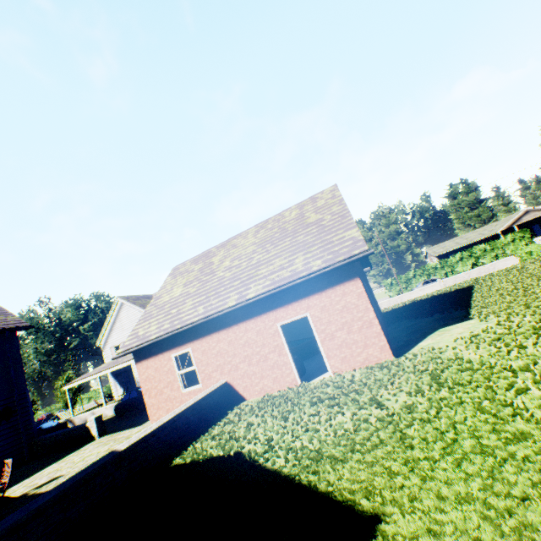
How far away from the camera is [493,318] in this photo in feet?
28.0

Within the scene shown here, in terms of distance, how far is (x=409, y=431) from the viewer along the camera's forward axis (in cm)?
414

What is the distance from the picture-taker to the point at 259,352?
9.88 meters

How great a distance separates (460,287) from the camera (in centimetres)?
1778

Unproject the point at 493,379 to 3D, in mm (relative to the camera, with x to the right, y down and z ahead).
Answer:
(3882, 1893, 4715)

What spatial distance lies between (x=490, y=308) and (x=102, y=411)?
29.4 m

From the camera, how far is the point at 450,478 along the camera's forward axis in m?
2.97

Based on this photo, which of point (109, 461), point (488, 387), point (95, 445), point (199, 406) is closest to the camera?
point (488, 387)

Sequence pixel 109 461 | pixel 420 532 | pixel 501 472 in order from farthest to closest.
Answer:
pixel 109 461
pixel 501 472
pixel 420 532

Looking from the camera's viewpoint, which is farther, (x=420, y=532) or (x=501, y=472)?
(x=501, y=472)

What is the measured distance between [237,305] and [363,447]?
6.60 meters

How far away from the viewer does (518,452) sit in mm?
2969

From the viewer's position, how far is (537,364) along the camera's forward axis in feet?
15.5

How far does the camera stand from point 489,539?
7.37 ft

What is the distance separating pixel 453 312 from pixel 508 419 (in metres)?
9.16

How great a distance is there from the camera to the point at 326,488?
355cm

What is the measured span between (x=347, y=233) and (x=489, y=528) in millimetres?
8287

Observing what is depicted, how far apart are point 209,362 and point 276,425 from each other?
4.98 metres

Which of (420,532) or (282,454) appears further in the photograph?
(282,454)

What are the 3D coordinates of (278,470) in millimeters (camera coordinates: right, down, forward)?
(131, 3262, 4414)

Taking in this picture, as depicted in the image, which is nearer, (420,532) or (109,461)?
(420,532)

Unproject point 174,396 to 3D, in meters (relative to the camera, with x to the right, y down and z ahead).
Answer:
(-3.96, 5.18, 11.17)

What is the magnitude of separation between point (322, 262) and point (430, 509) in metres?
6.97
